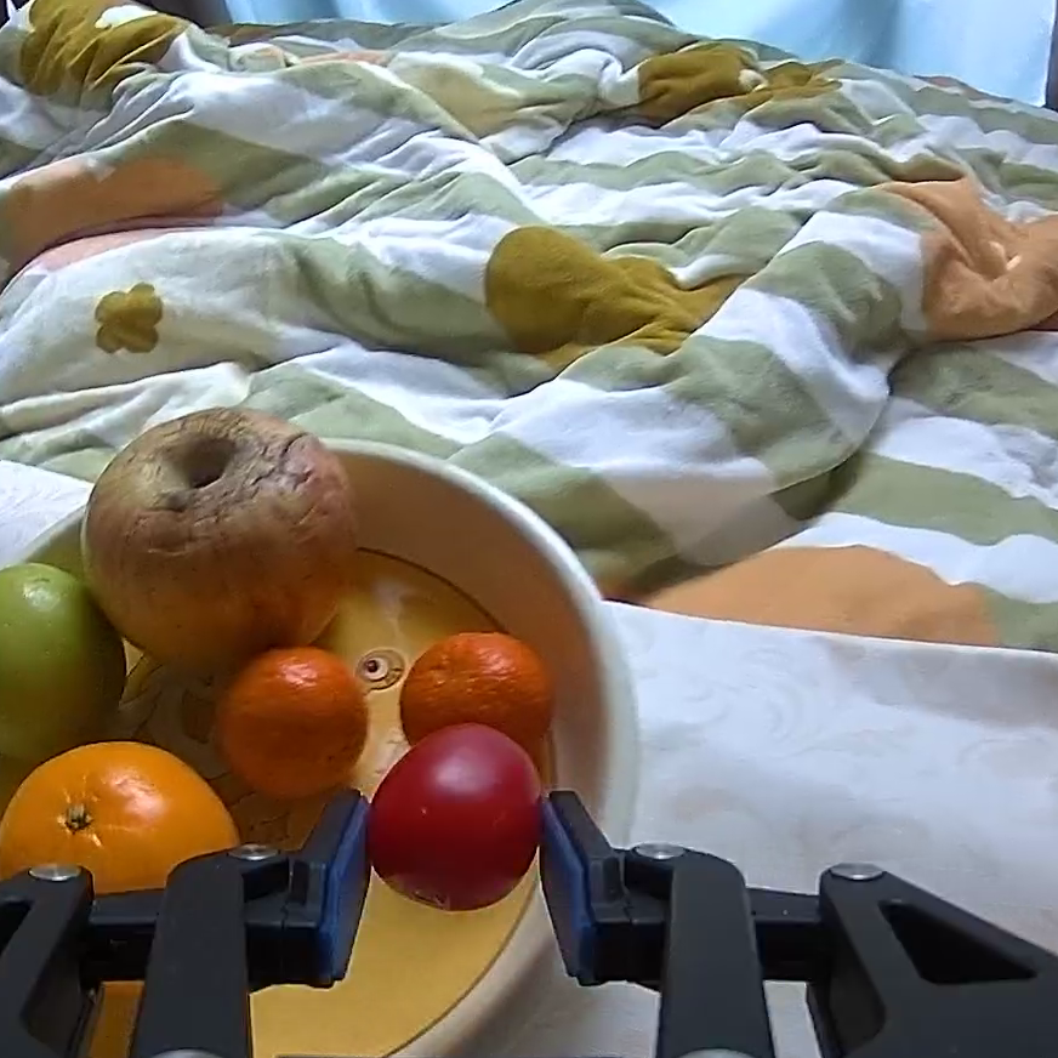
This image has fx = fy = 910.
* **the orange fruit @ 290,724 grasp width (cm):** 3.6
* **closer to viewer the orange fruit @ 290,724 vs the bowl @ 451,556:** orange fruit
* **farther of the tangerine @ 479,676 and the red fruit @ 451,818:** tangerine
